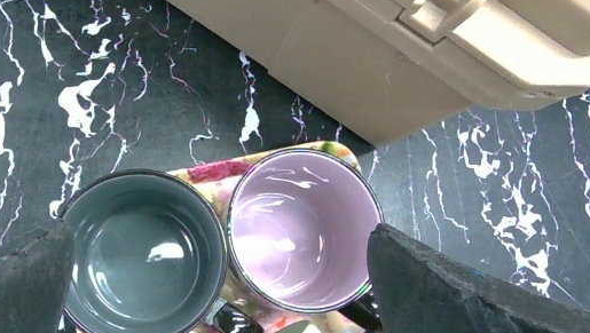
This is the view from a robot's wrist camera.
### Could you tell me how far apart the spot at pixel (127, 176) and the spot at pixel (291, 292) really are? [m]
Approximately 0.12 meters

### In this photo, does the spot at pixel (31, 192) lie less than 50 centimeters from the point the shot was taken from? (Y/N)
Y

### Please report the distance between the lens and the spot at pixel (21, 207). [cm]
Approximately 31 centimeters

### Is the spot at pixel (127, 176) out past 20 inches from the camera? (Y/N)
N

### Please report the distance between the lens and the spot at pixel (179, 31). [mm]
Approximately 371 millimeters

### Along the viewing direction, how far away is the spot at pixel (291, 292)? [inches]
Approximately 12 inches

